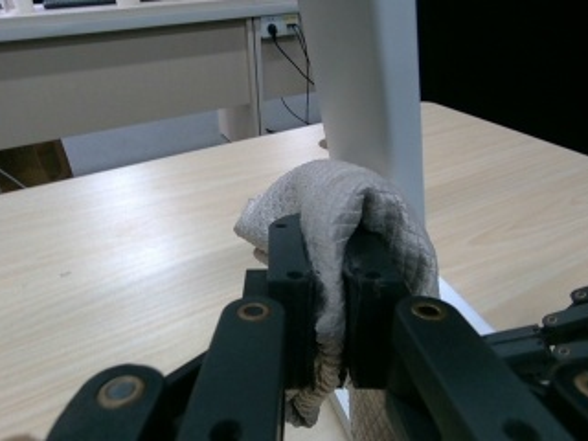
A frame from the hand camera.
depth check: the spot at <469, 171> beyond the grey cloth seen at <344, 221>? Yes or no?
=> yes
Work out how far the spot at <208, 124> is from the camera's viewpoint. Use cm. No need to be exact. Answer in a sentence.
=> The distance between the lens and the spot at <208, 124> is 257 cm.
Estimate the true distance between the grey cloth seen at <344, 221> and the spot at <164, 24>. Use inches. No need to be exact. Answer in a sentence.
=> Going straight from the grey cloth seen at <344, 221> to the spot at <164, 24> covers 64 in.
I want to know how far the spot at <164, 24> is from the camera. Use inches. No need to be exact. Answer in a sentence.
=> In this image, the depth of the spot at <164, 24> is roughly 58 in.
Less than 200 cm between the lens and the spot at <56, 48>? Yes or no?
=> yes
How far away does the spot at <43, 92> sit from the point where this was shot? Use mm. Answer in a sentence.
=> The spot at <43, 92> has a depth from the camera of 1410 mm.
